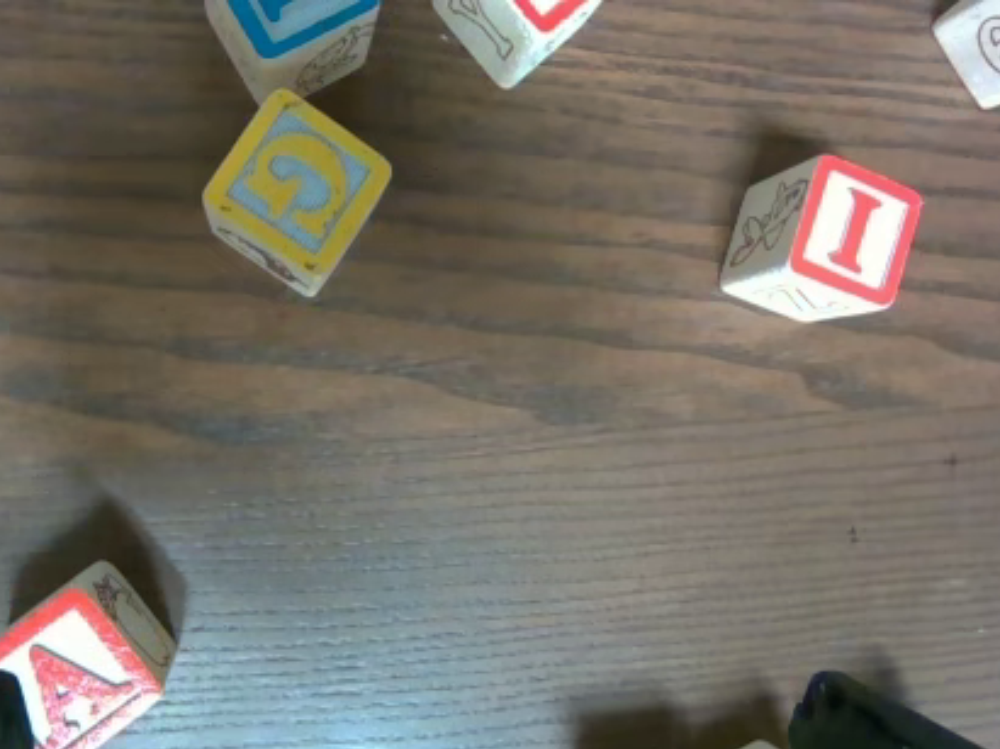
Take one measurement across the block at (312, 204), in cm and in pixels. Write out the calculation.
Physical size ≈ 3.0 cm
Opposite edges: (234, 150), (356, 234)
Size in the image = √((356 - 234)² + (234 - 150)²) = 148 px
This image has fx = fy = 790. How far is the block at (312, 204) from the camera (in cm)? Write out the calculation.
Distance = focal length · physical size / size in the image = 790 · 3.0 / 148 = 16.0 cm
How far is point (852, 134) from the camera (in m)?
0.222
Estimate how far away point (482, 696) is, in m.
0.208
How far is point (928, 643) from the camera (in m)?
0.231
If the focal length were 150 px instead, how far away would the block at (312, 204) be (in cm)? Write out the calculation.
Distance = focal length · physical size / size in the image = 150 · 3.0 / 148 = 3.0 cm
